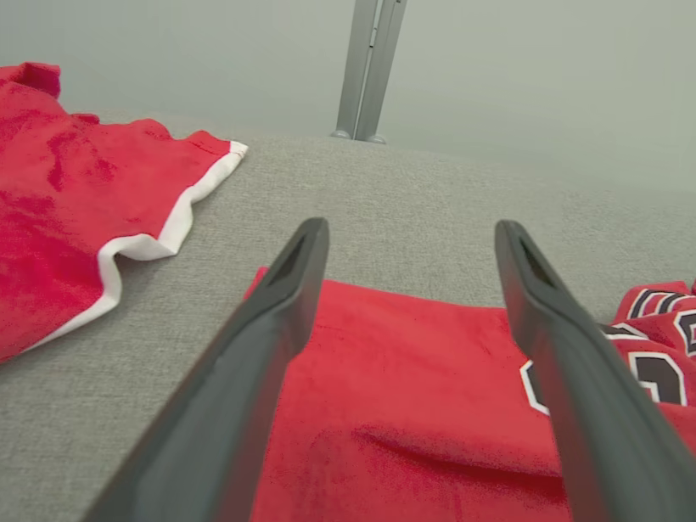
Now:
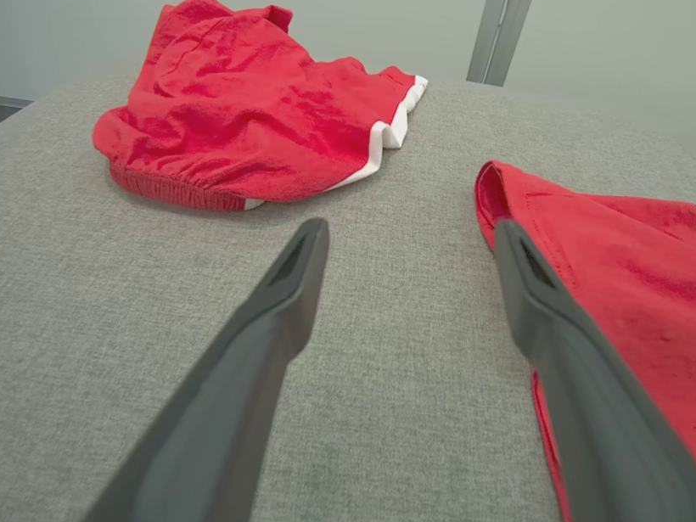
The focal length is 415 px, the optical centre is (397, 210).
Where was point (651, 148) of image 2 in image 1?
[499, 215]
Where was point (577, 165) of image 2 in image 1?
[408, 253]
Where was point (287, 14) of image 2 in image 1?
[52, 71]
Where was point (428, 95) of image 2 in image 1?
[246, 165]
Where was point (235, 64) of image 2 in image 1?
out of view
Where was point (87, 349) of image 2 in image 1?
out of view
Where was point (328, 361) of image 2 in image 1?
out of view
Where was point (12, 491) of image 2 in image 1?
out of view
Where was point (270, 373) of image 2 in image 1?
on the gripper
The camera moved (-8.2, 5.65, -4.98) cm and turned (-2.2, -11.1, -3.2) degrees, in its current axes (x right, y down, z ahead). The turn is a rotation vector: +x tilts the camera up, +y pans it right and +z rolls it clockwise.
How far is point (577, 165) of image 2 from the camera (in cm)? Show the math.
Match in image 1: (408, 253)
Lens distortion: small
Without the rotation = (408, 253) rotated by (2.2, 11.1, 3.2) degrees = (488, 241)
Disparity in x = 488 − 577 = -89 px
Pixels from centre = 488 − 397 = 91 px
Depth = (focal length × move right − pixels from centre × move ahead) ÷ disparity = (415 × (-8.2) − 91 × (-4.98)) ÷ (-89) = (-3403 − (-453.18)) ÷ (-89) = -2949.82 ÷ (-89) = 33.1 cm
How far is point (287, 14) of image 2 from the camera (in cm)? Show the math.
Match in image 1: (52, 71)
Lens distortion: too large to triangulate
Depth by eye ≈ 38.0 cm
